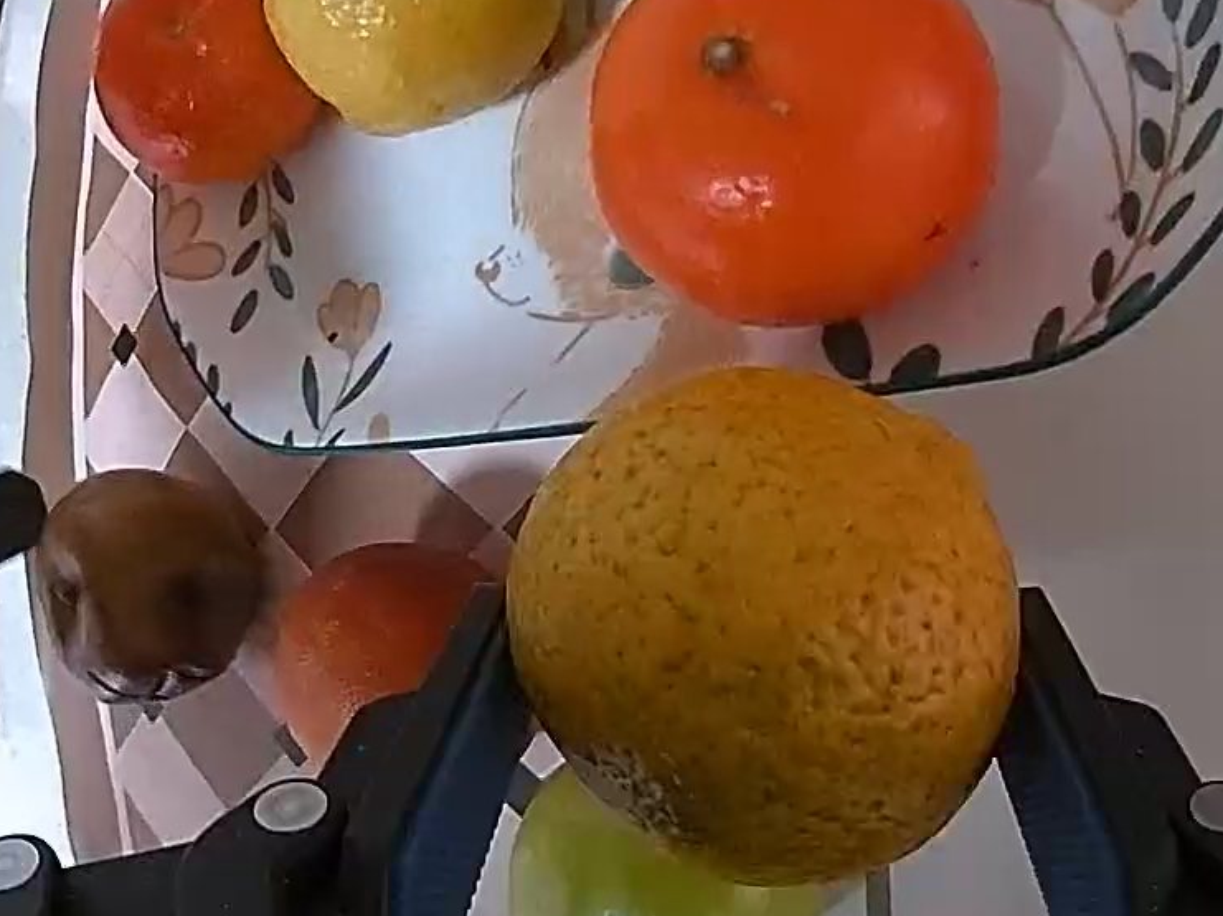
> Is the yellow lemon-like fruit at (x=764, y=585) narrow enough for a parallel gripper with a 2 cm stroke?
no
> Tell me if the small orange at (x=793, y=122) is up or down from the yellow lemon-like fruit at (x=764, y=585) in this photo.
up
